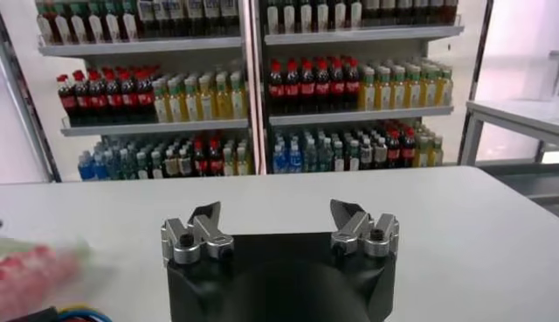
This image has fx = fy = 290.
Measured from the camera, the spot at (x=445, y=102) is 137 cm away.
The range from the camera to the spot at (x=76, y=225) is 46 cm.
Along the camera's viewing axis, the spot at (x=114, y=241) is 41 cm out.
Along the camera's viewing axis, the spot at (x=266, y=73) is 128 cm out.
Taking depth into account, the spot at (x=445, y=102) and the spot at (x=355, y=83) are 45 cm apart.
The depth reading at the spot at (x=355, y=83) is 134 cm.
